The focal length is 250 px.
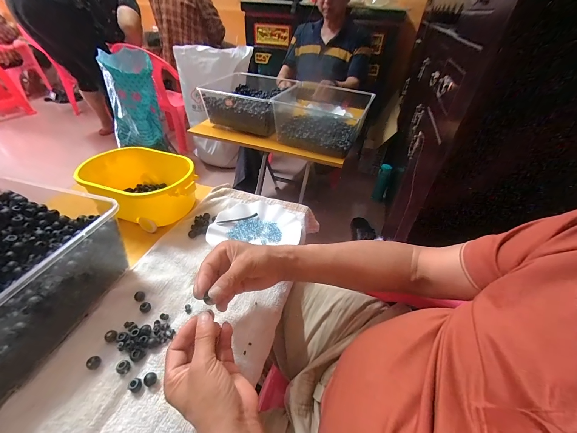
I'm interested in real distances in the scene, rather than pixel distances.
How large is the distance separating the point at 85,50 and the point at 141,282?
1.888 metres

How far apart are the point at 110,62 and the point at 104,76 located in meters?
0.202

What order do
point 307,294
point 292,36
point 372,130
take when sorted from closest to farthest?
point 307,294 → point 292,36 → point 372,130

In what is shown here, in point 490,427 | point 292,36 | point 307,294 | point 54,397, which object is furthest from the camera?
point 292,36

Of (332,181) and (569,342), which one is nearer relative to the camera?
(569,342)

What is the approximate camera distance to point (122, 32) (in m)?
1.625

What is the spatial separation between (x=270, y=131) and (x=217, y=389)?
34.37 inches

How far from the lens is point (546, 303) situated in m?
0.211

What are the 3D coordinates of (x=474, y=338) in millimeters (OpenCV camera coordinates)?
(175, 114, 239)

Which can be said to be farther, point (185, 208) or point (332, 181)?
point (332, 181)

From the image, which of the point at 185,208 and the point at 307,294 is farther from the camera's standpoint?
the point at 185,208

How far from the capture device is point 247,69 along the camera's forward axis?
1.524 m

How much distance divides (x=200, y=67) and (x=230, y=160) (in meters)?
0.519

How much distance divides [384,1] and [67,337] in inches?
94.64

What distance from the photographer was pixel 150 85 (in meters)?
1.410

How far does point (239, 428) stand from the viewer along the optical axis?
0.790 ft

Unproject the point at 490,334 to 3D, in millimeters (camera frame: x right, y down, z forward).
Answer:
(182, 106, 230)

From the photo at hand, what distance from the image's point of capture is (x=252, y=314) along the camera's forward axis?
40.5 centimetres

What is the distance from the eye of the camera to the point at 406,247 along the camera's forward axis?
0.425m

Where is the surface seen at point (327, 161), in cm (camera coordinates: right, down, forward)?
(13.0, -18.3, 85.6)

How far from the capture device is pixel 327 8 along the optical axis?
126.8 cm

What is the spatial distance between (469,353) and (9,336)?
0.493 meters

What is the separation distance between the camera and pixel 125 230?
531 mm
